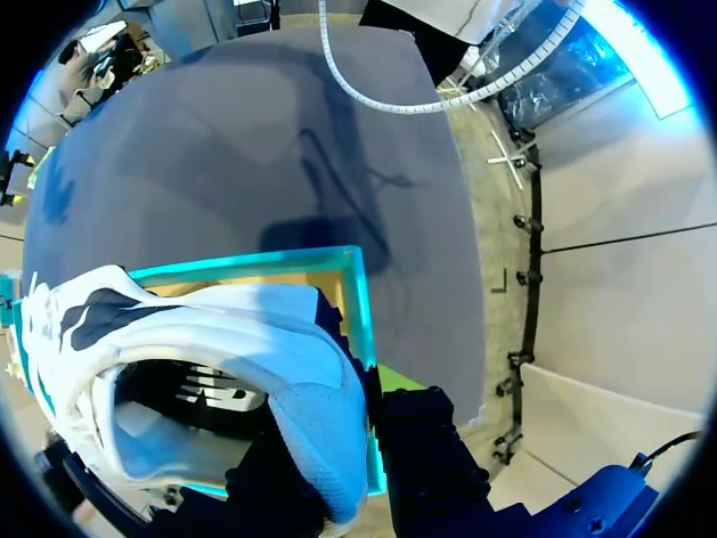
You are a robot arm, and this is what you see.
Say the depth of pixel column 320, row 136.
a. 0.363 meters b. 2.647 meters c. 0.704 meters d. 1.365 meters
a
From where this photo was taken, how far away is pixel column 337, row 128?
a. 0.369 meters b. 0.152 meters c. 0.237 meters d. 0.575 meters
a
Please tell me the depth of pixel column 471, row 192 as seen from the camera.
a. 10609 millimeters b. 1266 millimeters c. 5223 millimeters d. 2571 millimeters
b
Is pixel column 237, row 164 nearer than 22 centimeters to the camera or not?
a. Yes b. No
b
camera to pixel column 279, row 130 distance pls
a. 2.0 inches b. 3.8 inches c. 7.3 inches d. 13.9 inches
d
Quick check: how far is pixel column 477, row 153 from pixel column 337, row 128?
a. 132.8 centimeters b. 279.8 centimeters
a
